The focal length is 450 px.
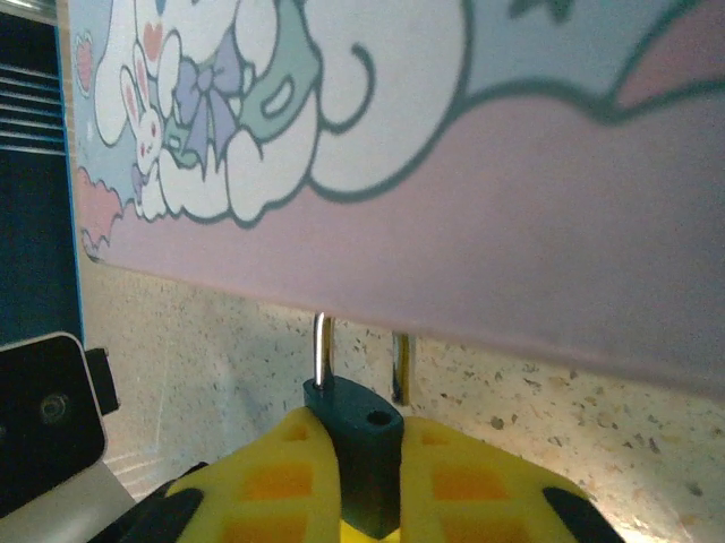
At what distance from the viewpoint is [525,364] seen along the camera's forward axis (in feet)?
0.35

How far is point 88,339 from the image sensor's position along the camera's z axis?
20.46 inches

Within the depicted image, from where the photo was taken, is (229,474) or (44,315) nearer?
(229,474)

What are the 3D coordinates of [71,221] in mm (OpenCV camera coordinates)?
(-404, -76, 608)

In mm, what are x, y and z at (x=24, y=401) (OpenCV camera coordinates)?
(-94, 35, 122)

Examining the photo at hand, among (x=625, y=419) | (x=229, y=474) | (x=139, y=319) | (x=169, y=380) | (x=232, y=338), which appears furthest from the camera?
(x=139, y=319)

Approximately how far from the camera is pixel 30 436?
0.12 metres

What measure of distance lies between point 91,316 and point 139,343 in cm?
19.6

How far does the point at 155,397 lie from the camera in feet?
1.08

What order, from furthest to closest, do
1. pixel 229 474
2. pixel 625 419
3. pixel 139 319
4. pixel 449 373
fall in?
pixel 139 319
pixel 449 373
pixel 625 419
pixel 229 474

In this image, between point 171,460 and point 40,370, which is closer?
point 40,370

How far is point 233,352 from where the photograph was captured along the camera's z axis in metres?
0.23

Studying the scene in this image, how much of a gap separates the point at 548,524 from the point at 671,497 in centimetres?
4.8

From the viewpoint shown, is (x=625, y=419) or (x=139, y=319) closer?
(x=625, y=419)

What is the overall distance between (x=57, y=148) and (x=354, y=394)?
705mm

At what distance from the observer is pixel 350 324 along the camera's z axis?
0.15m

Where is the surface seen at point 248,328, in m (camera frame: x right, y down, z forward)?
(-0.055, 0.025, 0.211)

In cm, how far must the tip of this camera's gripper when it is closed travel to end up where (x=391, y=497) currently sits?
1.3

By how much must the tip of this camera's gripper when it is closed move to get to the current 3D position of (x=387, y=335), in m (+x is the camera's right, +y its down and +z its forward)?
(0.006, -0.016, 0.048)

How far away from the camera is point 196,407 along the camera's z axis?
0.27 m

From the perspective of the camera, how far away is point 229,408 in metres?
0.23

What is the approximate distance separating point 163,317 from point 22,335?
0.39 metres

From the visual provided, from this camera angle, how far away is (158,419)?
329mm

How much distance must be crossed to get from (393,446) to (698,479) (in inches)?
2.24

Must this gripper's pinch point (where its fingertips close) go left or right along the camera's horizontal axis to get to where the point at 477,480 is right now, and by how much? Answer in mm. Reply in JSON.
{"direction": "right", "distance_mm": 17}

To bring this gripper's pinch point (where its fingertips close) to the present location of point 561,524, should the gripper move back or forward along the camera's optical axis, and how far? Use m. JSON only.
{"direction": "back", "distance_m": 0.038}
